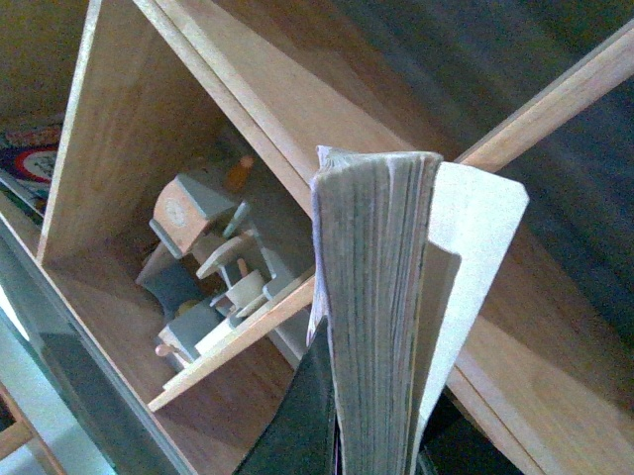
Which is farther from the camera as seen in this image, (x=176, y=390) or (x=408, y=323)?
(x=176, y=390)

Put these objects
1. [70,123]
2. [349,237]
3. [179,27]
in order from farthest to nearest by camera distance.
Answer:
[70,123]
[179,27]
[349,237]

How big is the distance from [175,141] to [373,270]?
2.161ft

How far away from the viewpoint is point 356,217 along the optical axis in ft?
0.204

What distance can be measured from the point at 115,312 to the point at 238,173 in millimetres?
446

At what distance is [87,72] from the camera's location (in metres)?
0.420

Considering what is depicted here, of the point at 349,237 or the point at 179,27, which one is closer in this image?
the point at 349,237

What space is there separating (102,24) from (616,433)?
2.098ft

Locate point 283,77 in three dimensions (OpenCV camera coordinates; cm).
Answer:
(-2.9, -14.5, 34.7)

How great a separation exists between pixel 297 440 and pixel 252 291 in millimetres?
492

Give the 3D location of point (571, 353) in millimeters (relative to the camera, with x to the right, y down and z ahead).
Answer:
(273, 120, 420)

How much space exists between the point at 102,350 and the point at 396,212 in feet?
2.748

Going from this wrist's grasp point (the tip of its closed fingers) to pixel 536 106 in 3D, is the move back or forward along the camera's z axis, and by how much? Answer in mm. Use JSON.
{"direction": "forward", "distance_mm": 111}

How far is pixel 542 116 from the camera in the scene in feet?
0.690

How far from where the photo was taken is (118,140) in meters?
0.557

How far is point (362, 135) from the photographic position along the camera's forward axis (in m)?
0.379

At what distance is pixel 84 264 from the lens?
2.630ft

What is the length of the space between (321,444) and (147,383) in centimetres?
81.4

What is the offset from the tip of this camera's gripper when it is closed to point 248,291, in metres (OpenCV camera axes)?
(-0.103, 0.045, 0.445)

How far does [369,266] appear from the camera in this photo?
0.064 metres

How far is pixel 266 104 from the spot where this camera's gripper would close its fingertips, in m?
0.255

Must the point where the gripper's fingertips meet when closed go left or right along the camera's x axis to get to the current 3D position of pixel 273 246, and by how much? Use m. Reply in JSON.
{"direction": "left", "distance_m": 0.067}

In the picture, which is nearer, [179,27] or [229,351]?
[179,27]

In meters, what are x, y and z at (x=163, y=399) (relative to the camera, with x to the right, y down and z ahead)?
(-0.277, 0.284, 0.709)

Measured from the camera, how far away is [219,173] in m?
0.557

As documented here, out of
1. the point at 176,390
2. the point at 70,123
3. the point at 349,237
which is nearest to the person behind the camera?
the point at 349,237

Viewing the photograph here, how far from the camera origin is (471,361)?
30.5 centimetres
